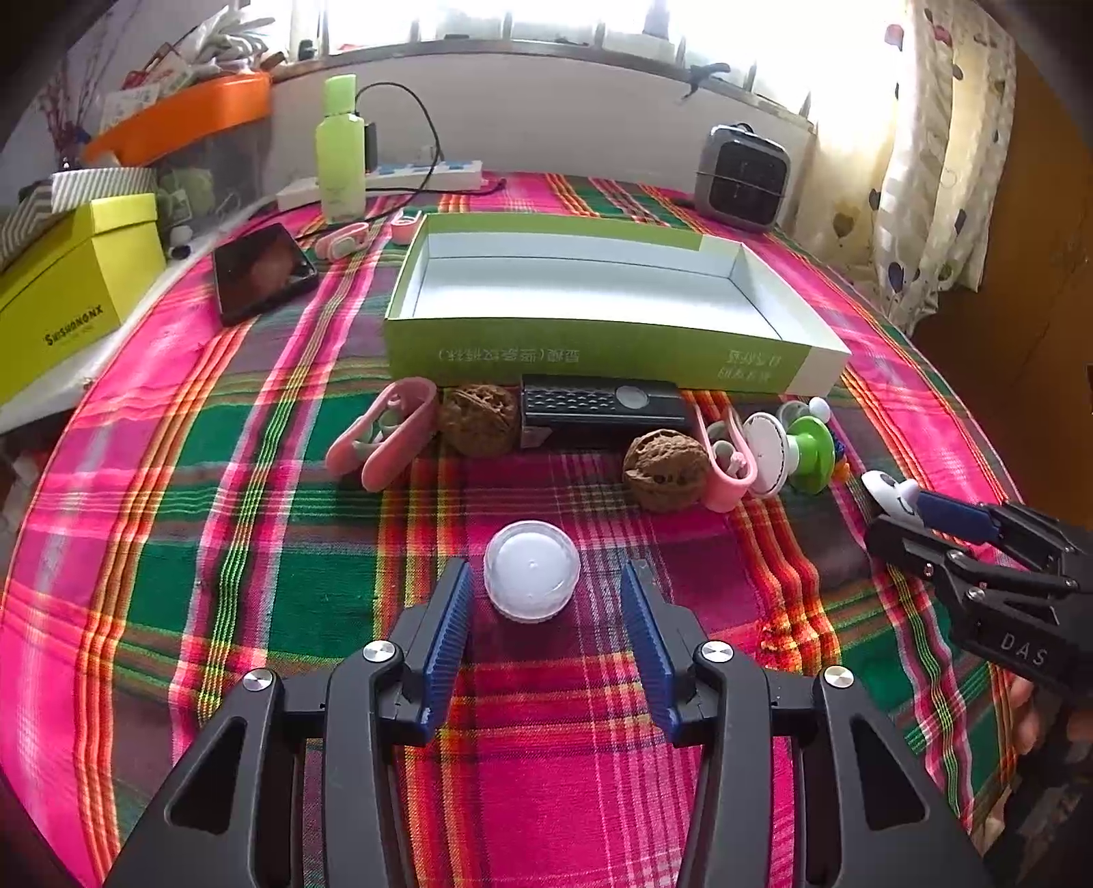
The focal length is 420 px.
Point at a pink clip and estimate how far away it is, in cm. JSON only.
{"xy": [381, 460], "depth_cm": 13.6}
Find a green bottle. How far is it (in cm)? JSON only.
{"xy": [339, 136], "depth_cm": 25.9}
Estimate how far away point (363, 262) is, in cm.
25.9
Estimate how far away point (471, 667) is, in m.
0.11
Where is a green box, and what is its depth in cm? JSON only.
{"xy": [499, 297], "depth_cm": 23.2}
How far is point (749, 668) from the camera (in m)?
0.07
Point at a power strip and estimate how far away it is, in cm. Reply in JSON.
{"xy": [453, 174], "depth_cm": 38.4}
